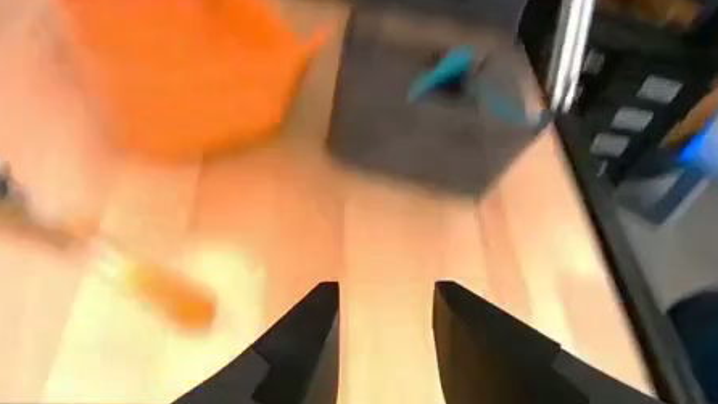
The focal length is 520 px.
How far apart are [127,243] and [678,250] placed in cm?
174.1

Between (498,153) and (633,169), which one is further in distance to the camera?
(633,169)

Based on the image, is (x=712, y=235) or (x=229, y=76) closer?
(x=229, y=76)

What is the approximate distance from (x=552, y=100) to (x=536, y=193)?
126mm

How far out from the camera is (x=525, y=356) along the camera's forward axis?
0.072 m

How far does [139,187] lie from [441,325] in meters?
0.260

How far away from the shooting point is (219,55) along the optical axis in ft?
1.319

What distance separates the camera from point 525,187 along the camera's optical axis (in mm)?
403

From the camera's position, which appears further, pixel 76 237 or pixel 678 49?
pixel 678 49

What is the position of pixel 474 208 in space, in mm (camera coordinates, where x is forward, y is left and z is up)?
(373, -81, -5)

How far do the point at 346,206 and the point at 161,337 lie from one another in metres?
0.141

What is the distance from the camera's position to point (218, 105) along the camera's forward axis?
0.304 metres

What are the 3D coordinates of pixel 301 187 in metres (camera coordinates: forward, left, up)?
(0.342, 0.038, 0.009)

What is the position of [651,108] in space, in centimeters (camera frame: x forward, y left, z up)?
(61.0, -33.5, 10.7)

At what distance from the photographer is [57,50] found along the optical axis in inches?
14.30

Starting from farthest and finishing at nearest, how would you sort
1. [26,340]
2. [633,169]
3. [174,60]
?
[633,169] → [174,60] → [26,340]

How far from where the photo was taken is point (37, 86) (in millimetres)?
338

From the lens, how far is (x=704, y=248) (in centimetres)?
166.0

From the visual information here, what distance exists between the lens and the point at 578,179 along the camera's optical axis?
425mm

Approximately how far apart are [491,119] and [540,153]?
0.464 ft

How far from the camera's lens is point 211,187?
32.3 cm

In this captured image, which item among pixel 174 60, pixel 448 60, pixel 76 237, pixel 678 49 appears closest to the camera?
pixel 76 237

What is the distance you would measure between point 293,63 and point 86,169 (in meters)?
0.141
